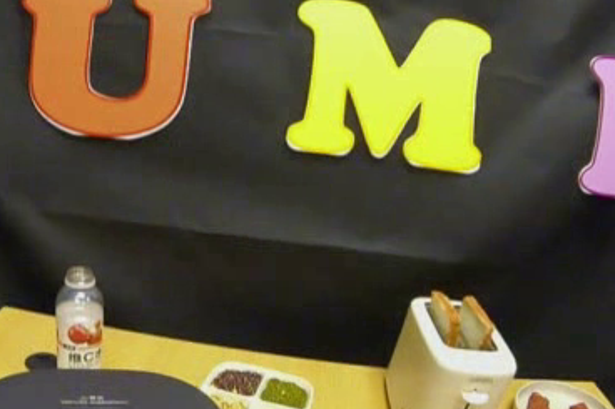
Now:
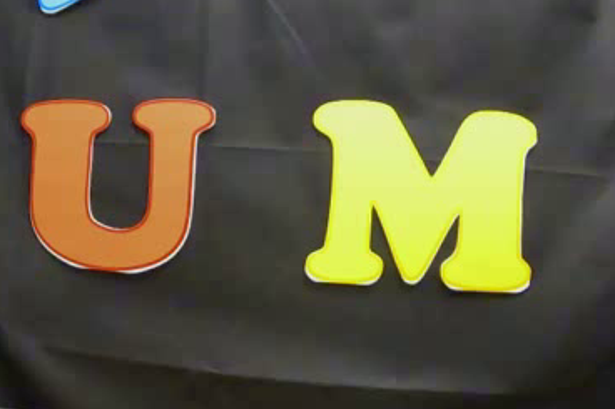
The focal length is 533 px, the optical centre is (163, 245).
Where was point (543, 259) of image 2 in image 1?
[493, 148]
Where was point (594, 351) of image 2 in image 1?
[535, 233]
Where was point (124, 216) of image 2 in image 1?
[121, 87]
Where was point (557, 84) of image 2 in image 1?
[512, 7]
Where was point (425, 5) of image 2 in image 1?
out of view
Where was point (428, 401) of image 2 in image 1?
[391, 264]
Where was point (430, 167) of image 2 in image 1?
[398, 60]
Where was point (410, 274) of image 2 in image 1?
[377, 149]
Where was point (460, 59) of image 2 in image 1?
out of view
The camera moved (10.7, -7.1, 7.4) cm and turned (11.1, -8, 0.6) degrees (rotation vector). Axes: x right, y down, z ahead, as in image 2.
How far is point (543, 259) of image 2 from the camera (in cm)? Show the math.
Same point in image 1: (493, 148)
Lens distortion: too large to triangulate
Depth ≈ 62.3 cm
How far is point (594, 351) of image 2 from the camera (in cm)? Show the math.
Same point in image 1: (535, 233)
Lens distortion: too large to triangulate
Depth ≈ 58.1 cm
